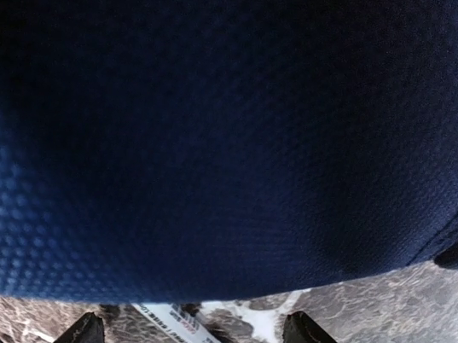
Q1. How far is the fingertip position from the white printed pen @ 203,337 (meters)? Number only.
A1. 0.016

